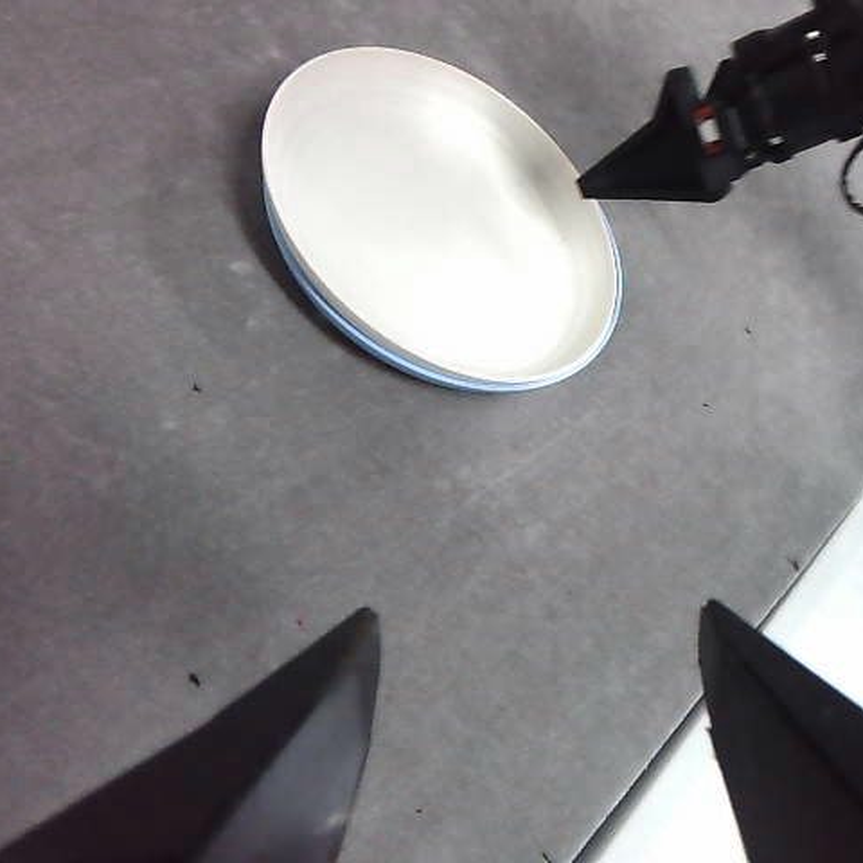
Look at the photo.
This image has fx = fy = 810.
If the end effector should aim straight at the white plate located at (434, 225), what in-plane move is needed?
0.061 m to the left; 0.020 m up
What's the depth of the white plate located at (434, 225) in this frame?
0.456 m
